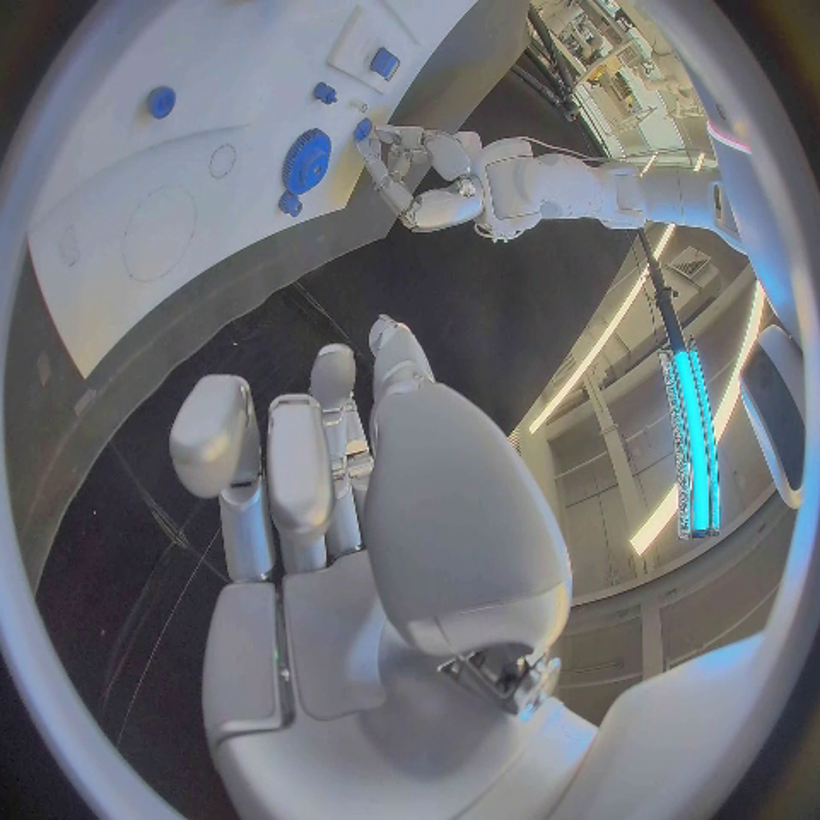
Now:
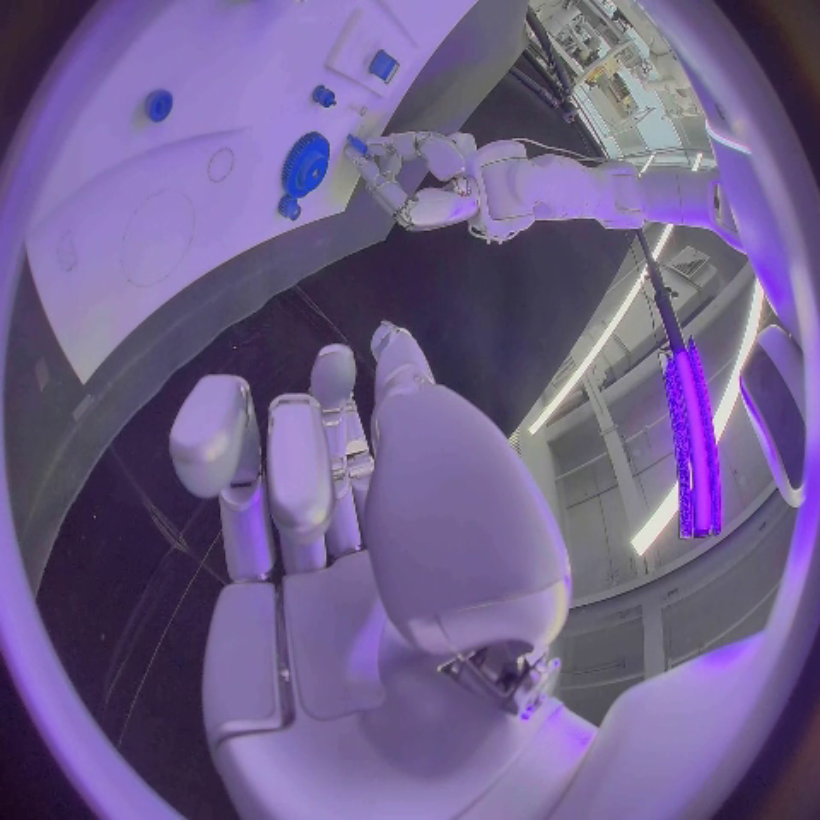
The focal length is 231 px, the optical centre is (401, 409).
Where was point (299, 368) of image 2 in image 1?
[299, 366]
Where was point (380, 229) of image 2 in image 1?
[380, 226]
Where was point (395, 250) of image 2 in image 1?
[396, 248]
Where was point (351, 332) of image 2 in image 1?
[351, 330]
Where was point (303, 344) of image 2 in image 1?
[303, 341]
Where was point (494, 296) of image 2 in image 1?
[495, 294]
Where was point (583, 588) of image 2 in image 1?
[582, 586]
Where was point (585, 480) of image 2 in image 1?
[584, 479]
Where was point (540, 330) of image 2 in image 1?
[541, 328]
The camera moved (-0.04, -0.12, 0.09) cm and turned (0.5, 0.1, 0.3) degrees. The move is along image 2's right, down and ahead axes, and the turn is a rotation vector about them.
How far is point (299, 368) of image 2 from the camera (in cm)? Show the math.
In image 1: (299, 366)
Lens distortion: small
Corrected for the turn = (299, 366) rotated by (-0.5, -0.1, -0.3) degrees = (298, 369)
Shift in x = 298 - 299 = -1 px, too small to triangulate
Depth: about 88.1 cm
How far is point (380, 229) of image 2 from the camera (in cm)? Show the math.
In image 1: (380, 226)
Lens distortion: too large to triangulate
Depth: about 61.6 cm
